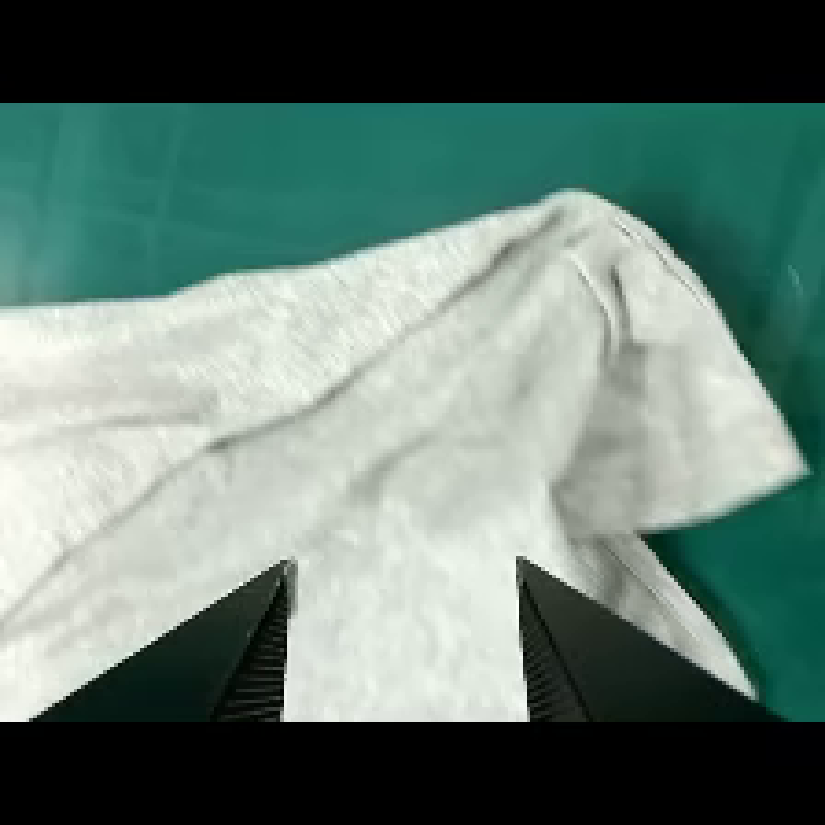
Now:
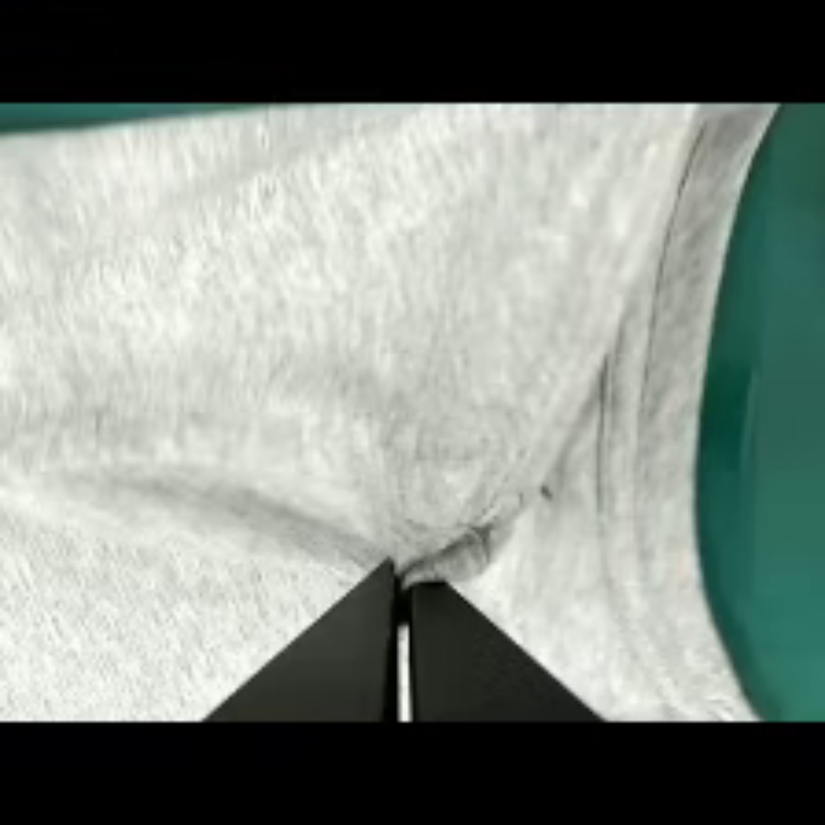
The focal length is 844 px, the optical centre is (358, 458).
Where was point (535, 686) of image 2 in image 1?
on the gripper
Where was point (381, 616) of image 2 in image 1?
on the gripper
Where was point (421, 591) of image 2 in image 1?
on the gripper
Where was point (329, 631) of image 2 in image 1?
on the gripper
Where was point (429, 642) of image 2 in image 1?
on the gripper
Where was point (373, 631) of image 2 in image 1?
on the gripper
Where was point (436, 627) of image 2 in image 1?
on the gripper
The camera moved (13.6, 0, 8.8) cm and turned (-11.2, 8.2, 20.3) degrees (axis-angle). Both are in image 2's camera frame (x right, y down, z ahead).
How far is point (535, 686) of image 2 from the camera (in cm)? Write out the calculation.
In image 1: it moves with the camera, so can't triangulate
Depth ≈ 11.4 cm
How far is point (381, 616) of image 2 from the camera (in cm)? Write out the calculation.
In image 1: it moves with the camera, so can't triangulate
Depth ≈ 13.7 cm
